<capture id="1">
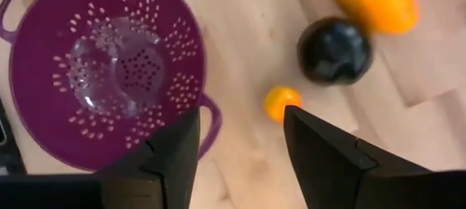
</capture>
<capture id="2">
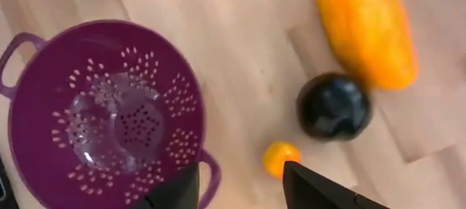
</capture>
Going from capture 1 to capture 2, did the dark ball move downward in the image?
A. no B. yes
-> B.
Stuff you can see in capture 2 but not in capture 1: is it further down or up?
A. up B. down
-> A.
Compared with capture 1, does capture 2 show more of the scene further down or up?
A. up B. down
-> A.
